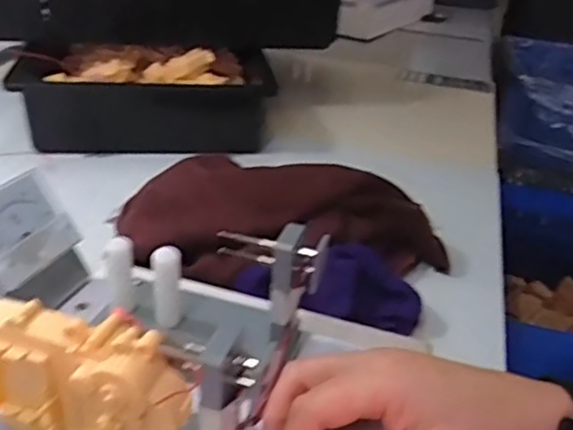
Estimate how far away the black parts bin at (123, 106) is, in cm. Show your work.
Opposite edges: (3, 85), (276, 85)
True span: about 36.8 cm
Apparent span = 276 - 3 = 273 px
Focal length: about 630 px
Depth = focal length * true span / apparent span = 630 * 36.8 / 273 = 84.9 cm
